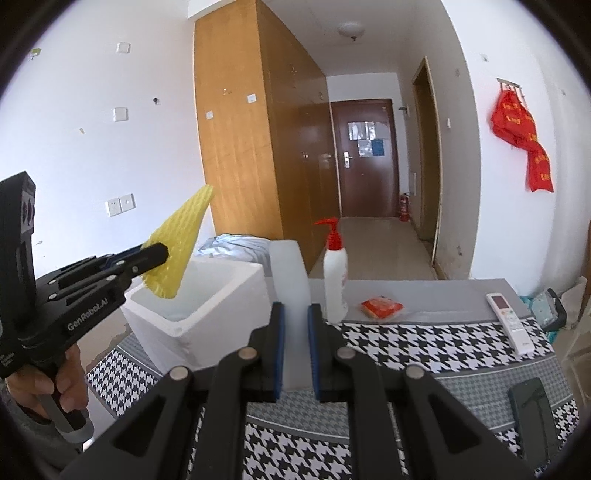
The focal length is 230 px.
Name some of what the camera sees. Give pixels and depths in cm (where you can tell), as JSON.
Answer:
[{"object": "open white foam box", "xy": [207, 317], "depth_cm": 23.0}, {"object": "dark phone", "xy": [531, 417]}, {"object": "white remote control", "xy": [508, 321]}, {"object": "houndstooth cloth", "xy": [424, 343], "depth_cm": 32.8}, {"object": "net", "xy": [177, 254]}, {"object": "red packet", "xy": [382, 307], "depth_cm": 40.9}]

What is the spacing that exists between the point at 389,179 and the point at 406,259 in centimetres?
180.7

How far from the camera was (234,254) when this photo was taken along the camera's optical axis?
1441 millimetres

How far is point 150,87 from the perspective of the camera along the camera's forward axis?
0.932m

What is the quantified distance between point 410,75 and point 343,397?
3.208 meters

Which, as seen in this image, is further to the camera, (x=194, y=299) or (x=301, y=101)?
(x=301, y=101)

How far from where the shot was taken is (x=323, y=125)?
2760mm

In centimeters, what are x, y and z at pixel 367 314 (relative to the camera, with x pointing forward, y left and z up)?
(43.4, -14.6, -12.9)

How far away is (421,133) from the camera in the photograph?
2066mm

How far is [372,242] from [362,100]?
94.12 inches

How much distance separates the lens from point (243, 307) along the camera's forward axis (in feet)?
0.953

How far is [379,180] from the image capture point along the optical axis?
11.459 ft

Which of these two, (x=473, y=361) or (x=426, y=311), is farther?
(x=426, y=311)

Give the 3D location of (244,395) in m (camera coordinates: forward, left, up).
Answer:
(0.065, 0.017, -0.049)

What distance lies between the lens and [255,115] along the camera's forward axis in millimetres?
1276

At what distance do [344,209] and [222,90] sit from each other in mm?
2999

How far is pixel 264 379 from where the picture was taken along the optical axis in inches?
2.75

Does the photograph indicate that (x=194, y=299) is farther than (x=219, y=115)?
No
